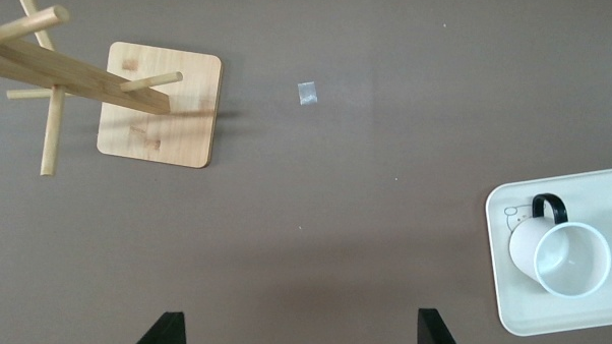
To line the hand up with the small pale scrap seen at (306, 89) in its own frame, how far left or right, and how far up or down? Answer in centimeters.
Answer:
Move the gripper 2.2cm to the left and 14.2cm up.
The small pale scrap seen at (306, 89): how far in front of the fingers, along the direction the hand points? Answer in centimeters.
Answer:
41.2cm ahead.
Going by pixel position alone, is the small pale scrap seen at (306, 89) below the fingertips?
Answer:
No.
